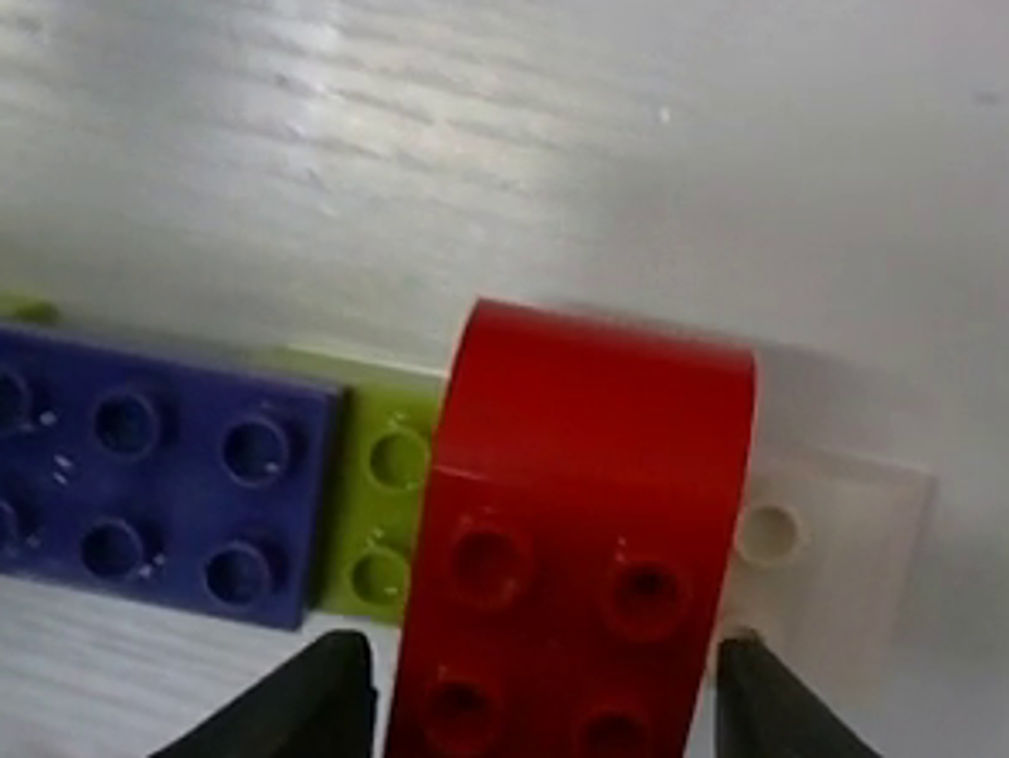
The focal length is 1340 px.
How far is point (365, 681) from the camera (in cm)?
14.7
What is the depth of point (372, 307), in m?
0.186
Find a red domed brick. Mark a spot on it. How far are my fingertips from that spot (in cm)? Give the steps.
Where the fingertips would meet: at (538, 668), depth ≈ 14.9 cm
Red domed brick: at (572, 582), depth ≈ 13.4 cm
Ahead = object depth - fingertip depth = 13.4 - 14.9 = -1.5 cm
Right of the fingertips ≈ 0.4 cm
Down from the fingertips ≈ -1.0 cm
Distance = sqrt(ahead^2 + right^2 + down^2) = sqrt((-1.5)^2 + 0.4^2 + (-1.0)^2) = 1.8 cm
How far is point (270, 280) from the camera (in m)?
0.186
